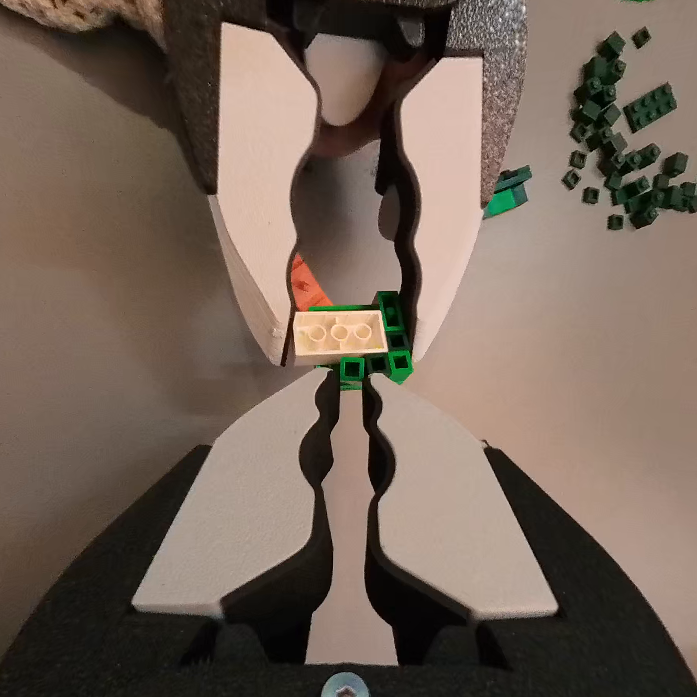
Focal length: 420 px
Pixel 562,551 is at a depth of 6.7cm.
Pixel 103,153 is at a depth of 20.8cm.
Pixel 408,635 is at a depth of 6.7cm.
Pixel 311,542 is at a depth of 6.8cm.
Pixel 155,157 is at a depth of 21.2cm.
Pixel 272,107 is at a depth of 12.7cm.
